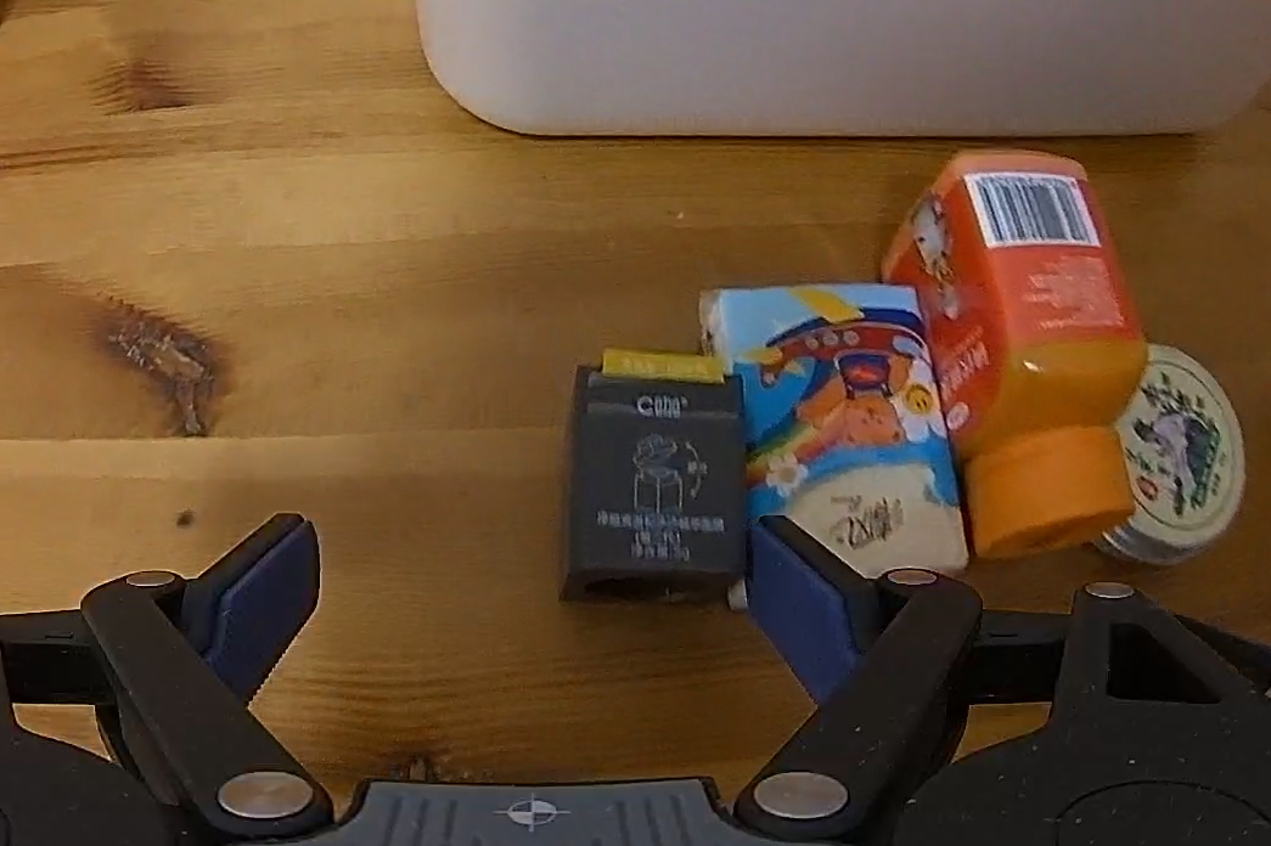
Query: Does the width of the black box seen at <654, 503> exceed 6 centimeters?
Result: no
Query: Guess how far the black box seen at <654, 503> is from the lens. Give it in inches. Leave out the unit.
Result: 6.5
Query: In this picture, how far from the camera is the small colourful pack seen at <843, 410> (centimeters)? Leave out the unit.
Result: 17.9
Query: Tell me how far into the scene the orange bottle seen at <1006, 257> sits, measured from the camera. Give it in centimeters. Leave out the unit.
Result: 16.4
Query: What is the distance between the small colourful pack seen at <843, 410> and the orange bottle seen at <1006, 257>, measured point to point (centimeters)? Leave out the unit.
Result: 4.6
